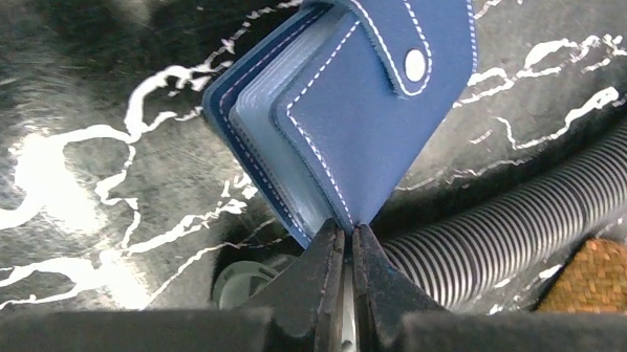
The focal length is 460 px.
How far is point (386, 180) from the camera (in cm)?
14.2
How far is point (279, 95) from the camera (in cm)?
11.1
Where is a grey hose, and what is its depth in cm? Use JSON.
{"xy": [472, 249], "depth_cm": 23.9}
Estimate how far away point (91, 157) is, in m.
0.148
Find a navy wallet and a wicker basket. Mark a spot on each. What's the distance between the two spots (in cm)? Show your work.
Navy wallet: at (327, 108), depth ≈ 11.8 cm
Wicker basket: at (617, 279), depth ≈ 39.1 cm
Gap across the image ≈ 25.9 cm
Depth gap = 39.1 - 11.8 = 27.3 cm
Straight-line distance = √(gap across the image² + depth gap²) = √(25.9² + 27.3²) = 37.6 cm
